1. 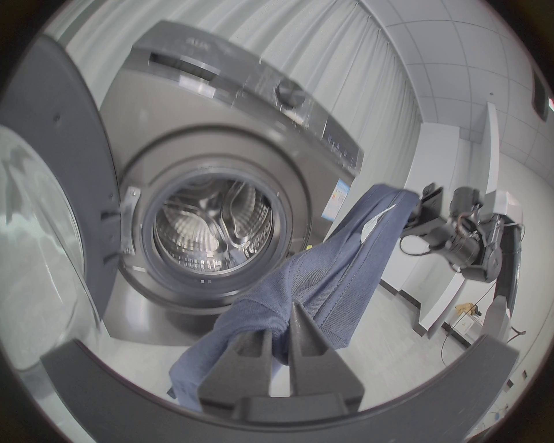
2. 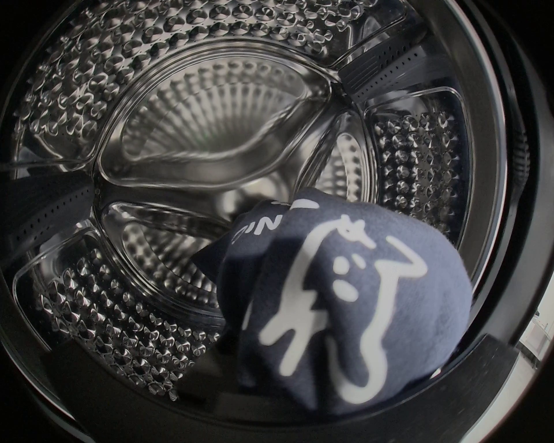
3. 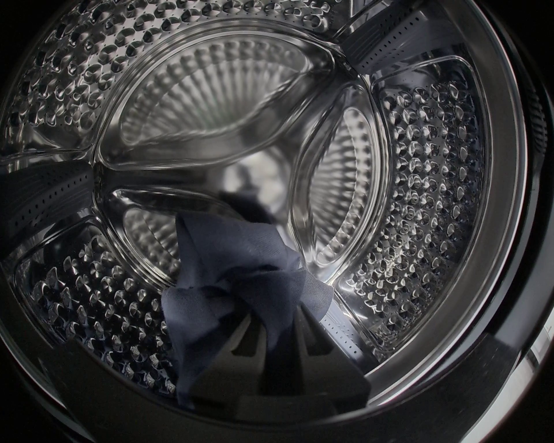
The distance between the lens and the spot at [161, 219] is 7.2 inches.
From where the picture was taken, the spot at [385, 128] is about 8.2 inches away.
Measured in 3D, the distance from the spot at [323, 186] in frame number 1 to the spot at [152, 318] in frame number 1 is 22.6 inches.
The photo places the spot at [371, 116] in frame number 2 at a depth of 8.5 inches.
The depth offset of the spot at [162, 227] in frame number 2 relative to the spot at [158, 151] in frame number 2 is 1.0 inches.
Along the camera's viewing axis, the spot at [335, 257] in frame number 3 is 11.7 inches out.
